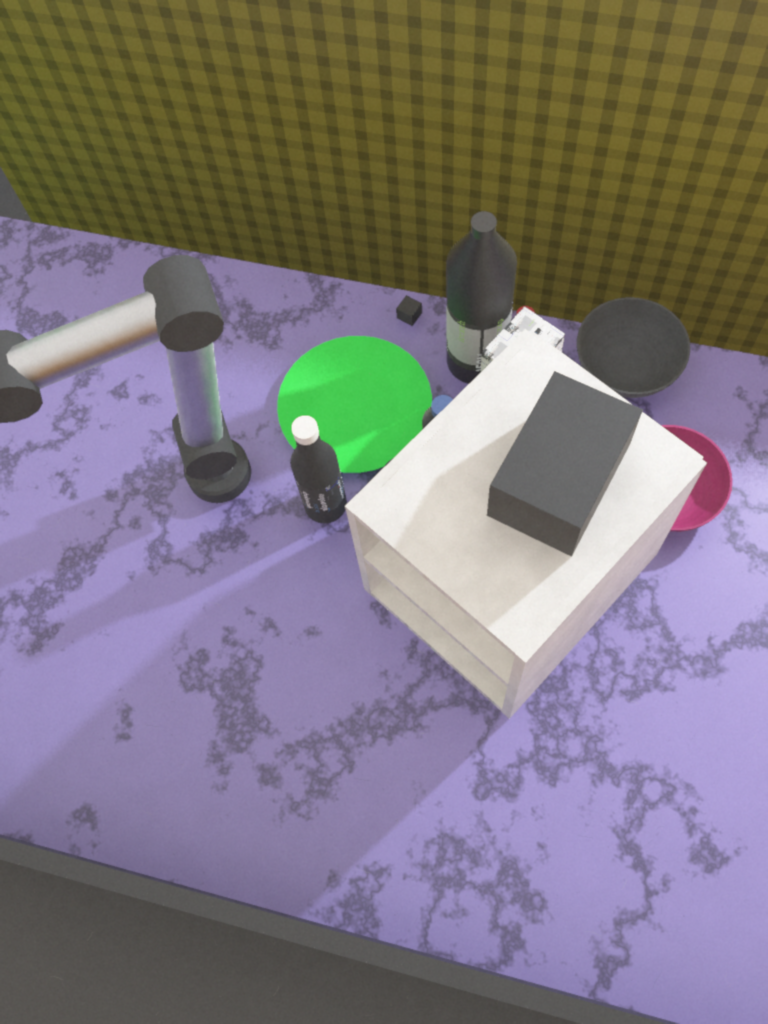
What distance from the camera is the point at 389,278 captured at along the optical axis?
6.690ft

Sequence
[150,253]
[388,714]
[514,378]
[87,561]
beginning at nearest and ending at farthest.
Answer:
[514,378]
[388,714]
[87,561]
[150,253]

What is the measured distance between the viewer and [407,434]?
1450mm

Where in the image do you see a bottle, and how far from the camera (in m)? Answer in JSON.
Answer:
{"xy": [317, 473], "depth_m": 1.280}

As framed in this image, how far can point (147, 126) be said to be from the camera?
1.80 m

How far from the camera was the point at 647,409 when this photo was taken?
1458 millimetres

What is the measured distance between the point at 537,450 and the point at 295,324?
0.62 meters

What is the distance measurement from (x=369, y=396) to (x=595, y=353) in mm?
332

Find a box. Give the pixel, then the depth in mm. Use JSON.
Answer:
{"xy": [562, 462], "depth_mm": 1033}

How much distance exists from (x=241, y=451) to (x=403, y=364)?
268 mm

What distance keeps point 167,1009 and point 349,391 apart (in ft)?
4.16

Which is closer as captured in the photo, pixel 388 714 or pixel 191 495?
pixel 388 714

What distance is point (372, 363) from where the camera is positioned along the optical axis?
150.3 cm

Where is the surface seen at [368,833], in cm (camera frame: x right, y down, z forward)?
(-1.9, 39.3, 125.8)

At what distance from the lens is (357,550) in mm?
1232

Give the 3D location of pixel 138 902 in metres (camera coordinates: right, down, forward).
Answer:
(-0.485, 0.772, 2.035)

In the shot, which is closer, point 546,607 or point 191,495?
point 546,607

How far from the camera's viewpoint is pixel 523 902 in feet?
4.00

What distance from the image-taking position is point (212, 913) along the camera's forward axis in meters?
1.02
